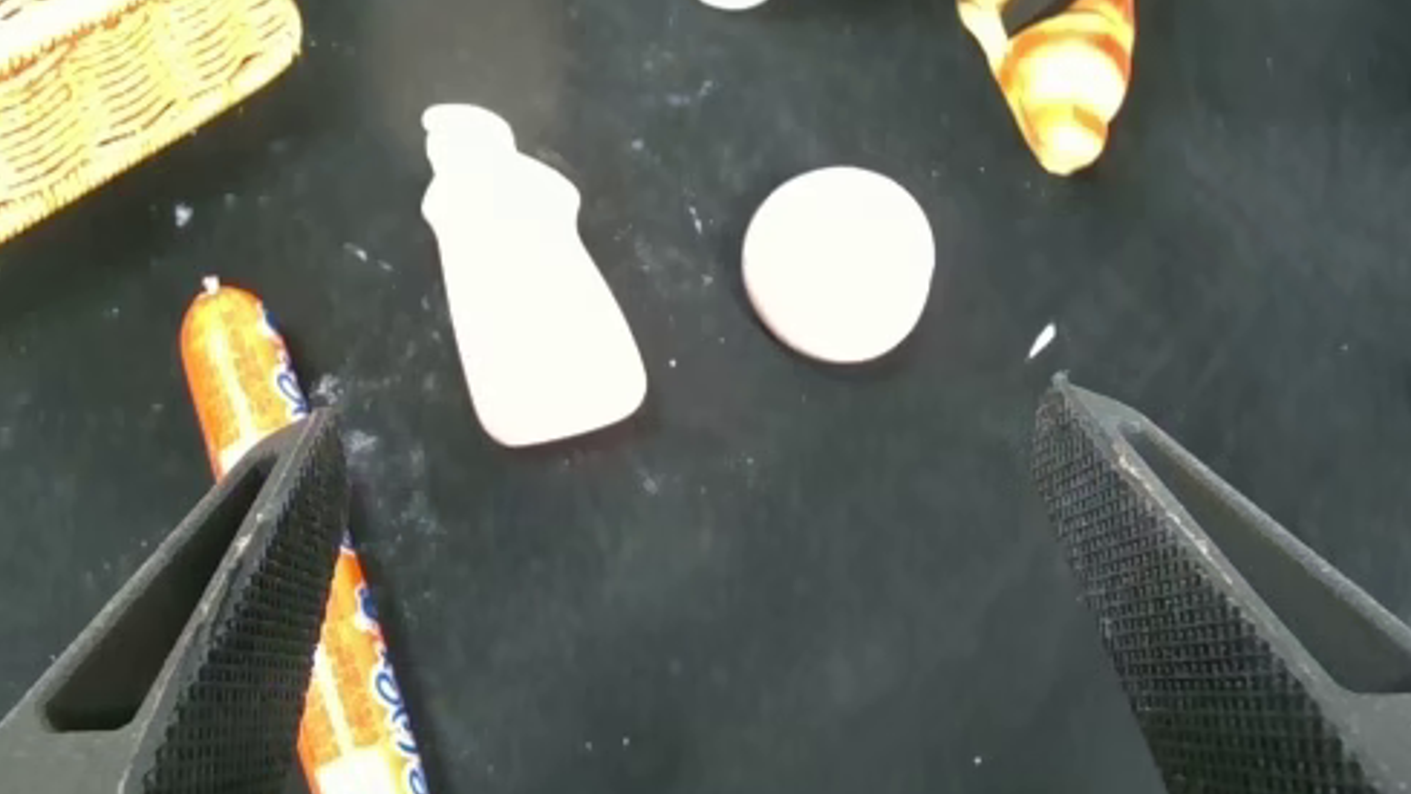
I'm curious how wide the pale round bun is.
0.066 m

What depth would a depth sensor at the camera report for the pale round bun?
0.322 m

